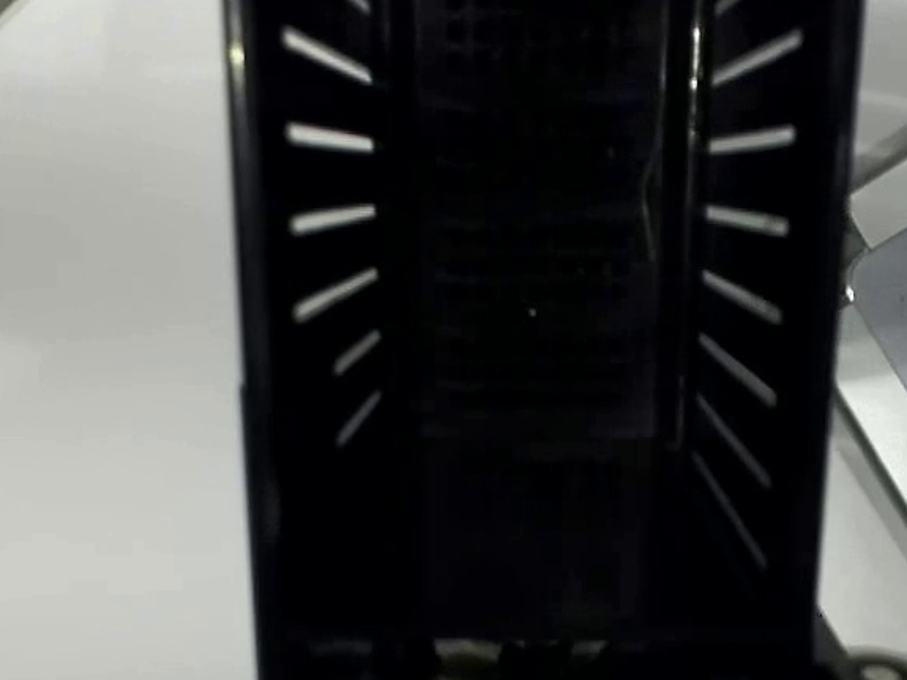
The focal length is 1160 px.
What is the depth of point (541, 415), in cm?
21.1
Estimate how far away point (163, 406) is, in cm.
27.7
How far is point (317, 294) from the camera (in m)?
0.15
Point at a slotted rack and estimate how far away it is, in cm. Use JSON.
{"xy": [543, 109], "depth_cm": 19.9}
